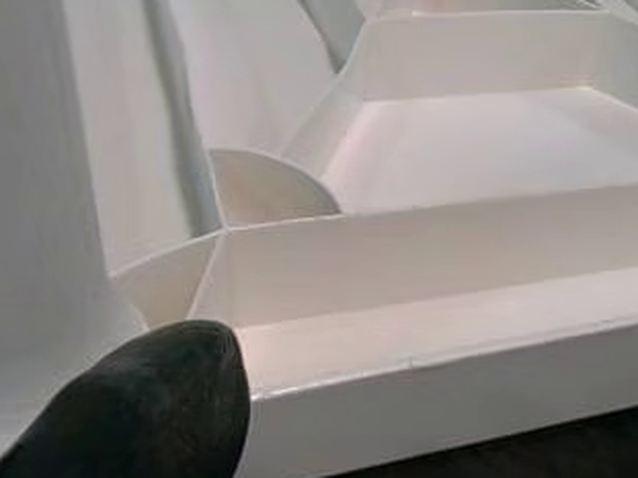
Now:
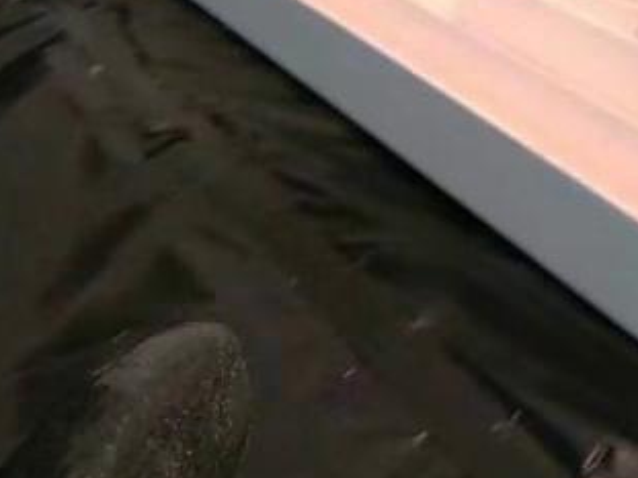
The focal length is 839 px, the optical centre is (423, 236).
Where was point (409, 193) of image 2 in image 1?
out of view
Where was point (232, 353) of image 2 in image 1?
on the gripper
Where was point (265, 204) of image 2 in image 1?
out of view
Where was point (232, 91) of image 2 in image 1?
out of view
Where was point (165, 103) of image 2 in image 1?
out of view
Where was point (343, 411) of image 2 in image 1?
out of view
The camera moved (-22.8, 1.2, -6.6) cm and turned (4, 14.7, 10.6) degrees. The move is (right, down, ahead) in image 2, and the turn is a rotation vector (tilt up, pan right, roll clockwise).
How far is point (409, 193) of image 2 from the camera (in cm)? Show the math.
Match in image 1: out of view, so can't triangulate
Estimated depth ≈ 31.6 cm
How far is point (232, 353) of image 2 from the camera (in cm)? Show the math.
Match in image 1: it moves with the camera, so can't triangulate
Estimated depth ≈ 9.8 cm
